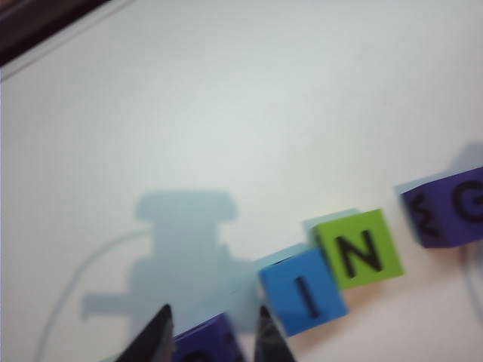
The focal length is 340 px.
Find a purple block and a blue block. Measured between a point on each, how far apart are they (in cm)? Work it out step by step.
Purple block: pixel (445, 207), depth ≈ 25.0 cm
Blue block: pixel (306, 301), depth ≈ 24.9 cm
Gap across the image ≈ 12.2 cm
Depth gap = 25.0 - 24.9 = 0.1 cm
Straight-line distance = √(gap across the image² + depth gap²) = √(12.2² + 0.1²) = 12.2 cm
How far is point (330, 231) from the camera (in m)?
0.258
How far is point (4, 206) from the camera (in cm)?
34.2
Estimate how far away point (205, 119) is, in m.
0.334
